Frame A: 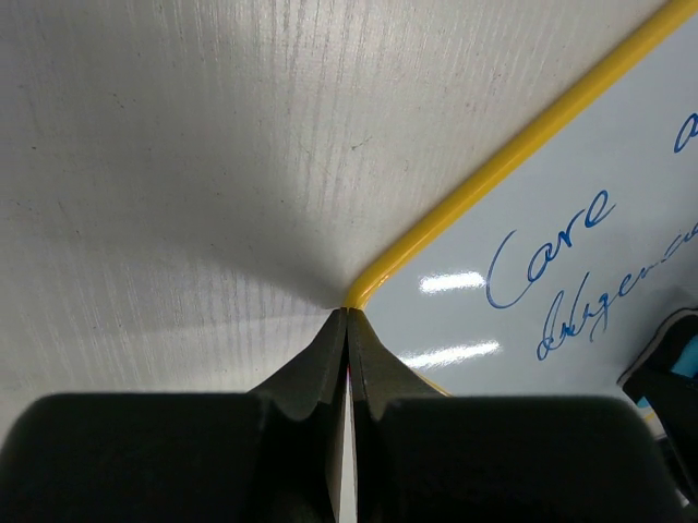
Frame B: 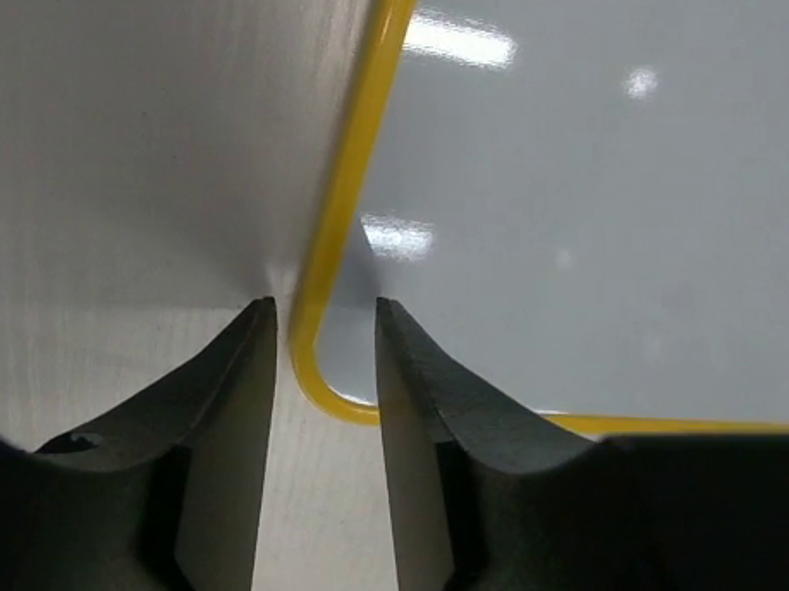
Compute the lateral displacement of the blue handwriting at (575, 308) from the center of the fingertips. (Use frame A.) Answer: Around 11.8 centimetres to the right.
